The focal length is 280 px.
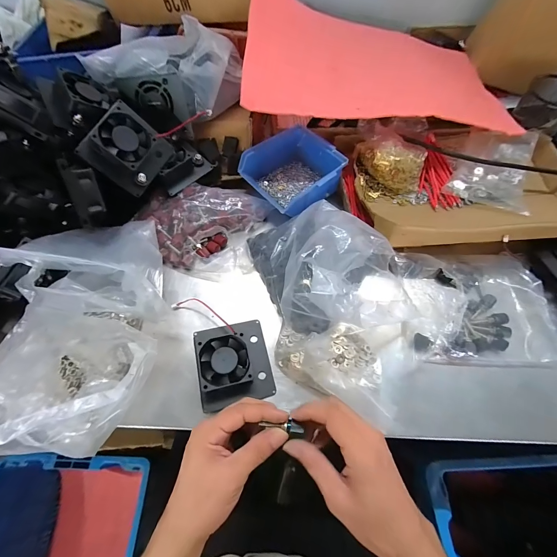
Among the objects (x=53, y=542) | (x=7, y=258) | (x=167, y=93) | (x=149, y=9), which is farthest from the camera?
(x=53, y=542)

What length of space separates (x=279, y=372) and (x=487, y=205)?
404 millimetres

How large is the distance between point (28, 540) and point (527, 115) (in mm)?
1584

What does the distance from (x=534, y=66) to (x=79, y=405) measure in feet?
2.984

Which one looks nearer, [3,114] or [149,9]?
[3,114]

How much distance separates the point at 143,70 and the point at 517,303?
626 mm

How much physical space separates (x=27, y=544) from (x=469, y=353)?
1261mm

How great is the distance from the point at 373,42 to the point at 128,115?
46.7 centimetres

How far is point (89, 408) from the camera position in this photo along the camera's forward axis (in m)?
0.298

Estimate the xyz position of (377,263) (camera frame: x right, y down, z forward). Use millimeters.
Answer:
(123, -18, 356)

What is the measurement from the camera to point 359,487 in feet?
0.743

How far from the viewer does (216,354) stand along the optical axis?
341 mm

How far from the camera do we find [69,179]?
35.8 cm

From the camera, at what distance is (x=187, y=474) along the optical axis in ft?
0.823

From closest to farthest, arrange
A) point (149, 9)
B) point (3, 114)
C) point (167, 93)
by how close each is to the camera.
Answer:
point (3, 114), point (167, 93), point (149, 9)

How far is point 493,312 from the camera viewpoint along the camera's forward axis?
382 mm

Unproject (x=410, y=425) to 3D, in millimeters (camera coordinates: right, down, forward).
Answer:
(150, 167, 323)

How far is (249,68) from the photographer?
0.435 metres

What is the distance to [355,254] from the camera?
300 millimetres

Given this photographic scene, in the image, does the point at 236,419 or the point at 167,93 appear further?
the point at 167,93

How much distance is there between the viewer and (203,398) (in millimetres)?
340

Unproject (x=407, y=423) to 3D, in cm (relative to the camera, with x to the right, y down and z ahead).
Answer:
(14.7, 16.6, 32.5)

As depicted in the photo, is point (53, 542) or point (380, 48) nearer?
point (380, 48)
